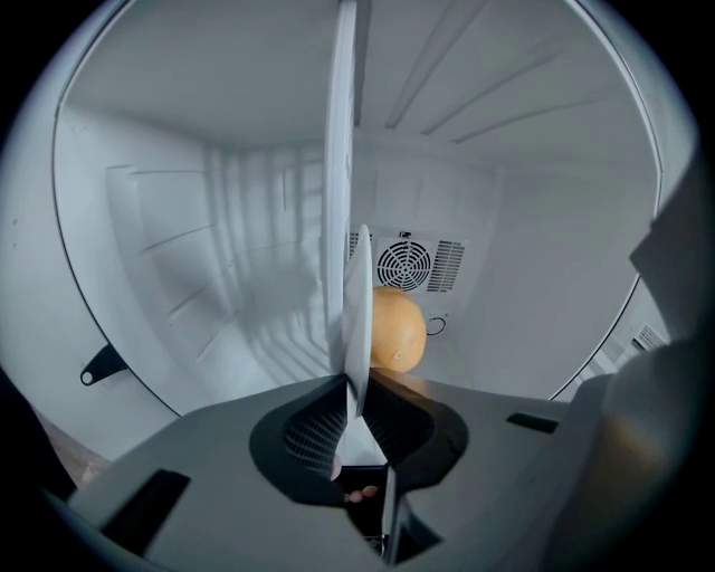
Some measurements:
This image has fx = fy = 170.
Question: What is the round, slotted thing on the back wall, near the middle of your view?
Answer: A fan vent cover

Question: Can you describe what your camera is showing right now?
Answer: A gripper is reaching into a white, mostly empty fridge-like compartment, with a rounded orange object beside a thin white upright piece and a vent on the back wall.

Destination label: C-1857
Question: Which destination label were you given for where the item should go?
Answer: The destination label is C-1857.

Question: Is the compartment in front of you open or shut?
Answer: The compartment is open.

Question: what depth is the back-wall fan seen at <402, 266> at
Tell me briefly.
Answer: 9.4 inches or so.

